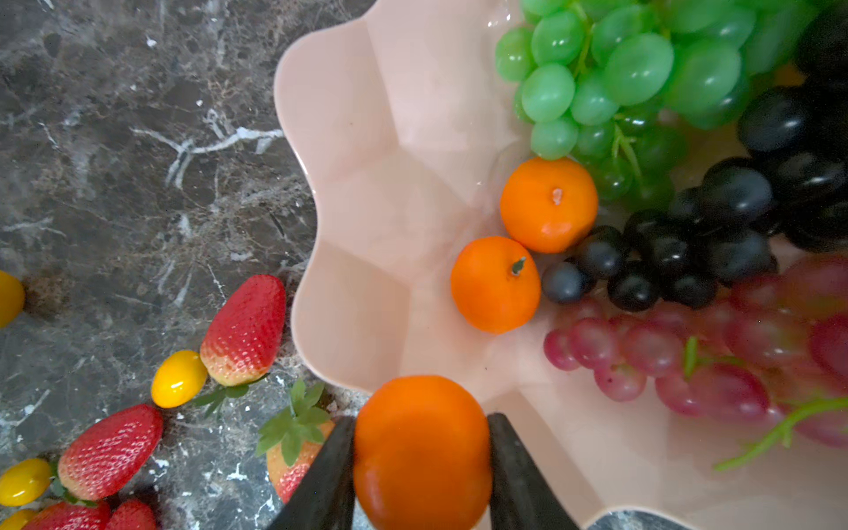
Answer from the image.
how far to the shallow pale pink fruit bowl at 404,133 from the fingertips
A rough figure will do. Answer: approximately 12 cm
Determine the axial distance between the fingertips and the small yellow fruit at 181,374. A rough figure will do. Answer: approximately 7 cm
Align with the strawberry at 104,457: left or right? Answer: left
Which way should I jog the tool to line it up with the small yellow fruit at 181,374, left or right? Answer: left
In this image, how far are the gripper's fingertips from the orange at 422,457? A rough figure will do. Answer: approximately 2 cm
